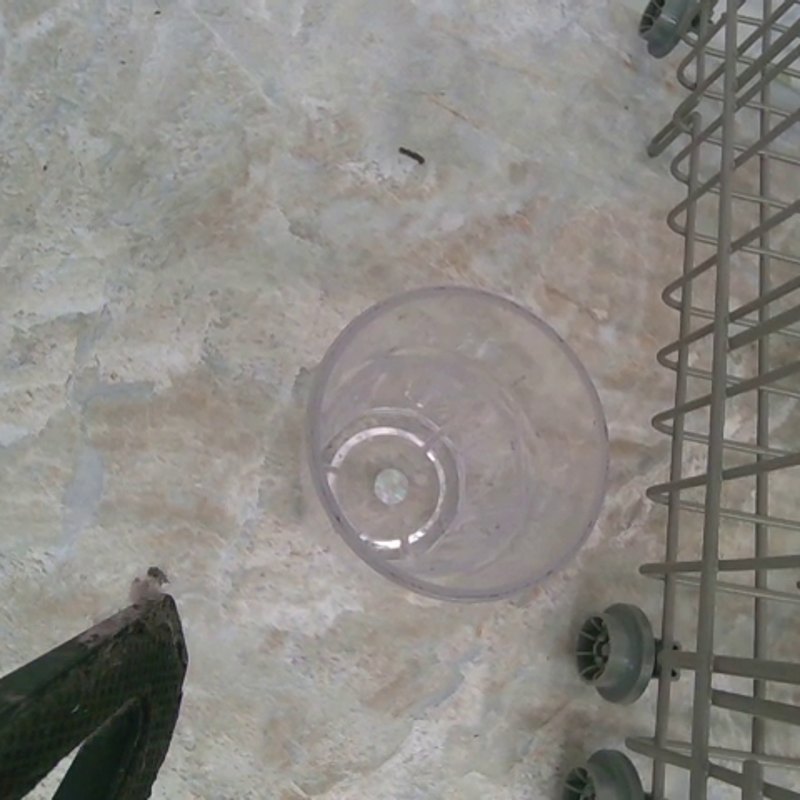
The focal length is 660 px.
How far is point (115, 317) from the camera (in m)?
0.23
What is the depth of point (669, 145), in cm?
36.5
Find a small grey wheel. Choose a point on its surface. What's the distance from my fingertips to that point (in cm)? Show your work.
Where the fingertips would meet: pixel (498, 628), depth ≈ 9.6 cm
Small grey wheel: pixel (615, 640), depth ≈ 23.4 cm
Forward = object depth - fingertip depth = 23.4 - 9.6 = 13.8 cm
Right of the fingertips ≈ 4.4 cm
Down from the fingertips ≈ 5.3 cm
Straight-line distance = √(forward² + right² + down²) = √(13.8² + 4.4² + 5.3²) = 15.4 cm
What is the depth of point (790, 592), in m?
0.31
